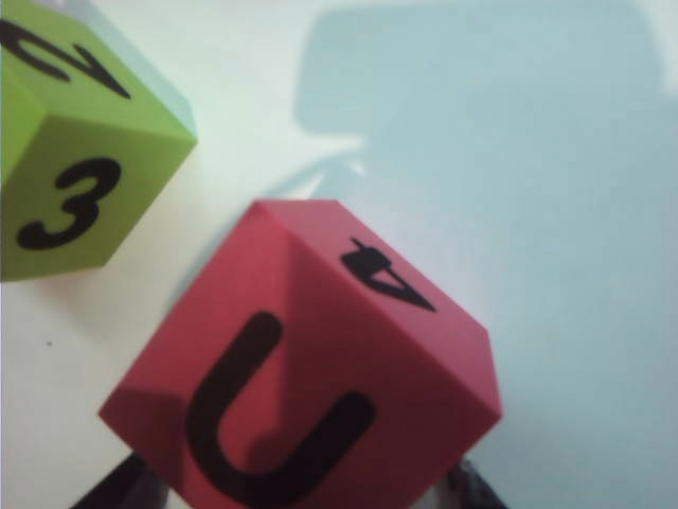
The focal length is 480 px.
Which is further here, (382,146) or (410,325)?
(382,146)

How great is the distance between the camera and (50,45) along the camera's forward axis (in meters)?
0.113

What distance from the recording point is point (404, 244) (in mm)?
123

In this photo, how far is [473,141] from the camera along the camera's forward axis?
11.5 centimetres

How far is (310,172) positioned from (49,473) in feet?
0.463

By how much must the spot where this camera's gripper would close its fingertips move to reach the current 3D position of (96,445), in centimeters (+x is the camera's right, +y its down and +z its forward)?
(-7.3, 2.6, 6.4)

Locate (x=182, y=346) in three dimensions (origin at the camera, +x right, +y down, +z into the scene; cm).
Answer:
(-2.8, 1.6, 8.2)

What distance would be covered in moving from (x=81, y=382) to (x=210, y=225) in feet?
0.237

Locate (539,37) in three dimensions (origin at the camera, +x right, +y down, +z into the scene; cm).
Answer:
(4.4, -4.8, 10.8)

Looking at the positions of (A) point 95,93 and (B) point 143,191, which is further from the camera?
(B) point 143,191

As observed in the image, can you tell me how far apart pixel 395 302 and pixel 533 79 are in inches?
2.53

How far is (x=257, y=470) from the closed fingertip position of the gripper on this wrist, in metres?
0.016

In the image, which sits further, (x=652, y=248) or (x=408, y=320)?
(x=652, y=248)

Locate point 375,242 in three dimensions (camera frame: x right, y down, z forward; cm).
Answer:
(0.7, -0.3, 11.4)

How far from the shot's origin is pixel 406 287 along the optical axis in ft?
0.320

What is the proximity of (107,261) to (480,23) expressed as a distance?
124mm

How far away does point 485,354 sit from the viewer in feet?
0.322

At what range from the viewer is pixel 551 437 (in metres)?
0.118

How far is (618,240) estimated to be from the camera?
109 mm

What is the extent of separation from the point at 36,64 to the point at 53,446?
129mm

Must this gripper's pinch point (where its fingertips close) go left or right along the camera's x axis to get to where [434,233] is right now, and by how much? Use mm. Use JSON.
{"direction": "right", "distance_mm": 31}

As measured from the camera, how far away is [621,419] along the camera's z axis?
4.44 inches

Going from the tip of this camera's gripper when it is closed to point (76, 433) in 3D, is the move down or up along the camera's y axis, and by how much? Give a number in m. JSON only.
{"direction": "down", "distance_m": 0.023}

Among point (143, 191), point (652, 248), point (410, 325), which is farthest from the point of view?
point (143, 191)

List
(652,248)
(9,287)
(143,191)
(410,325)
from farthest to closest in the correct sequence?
1. (9,287)
2. (143,191)
3. (652,248)
4. (410,325)

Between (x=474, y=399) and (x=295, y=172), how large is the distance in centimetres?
7.8

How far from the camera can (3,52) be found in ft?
0.309
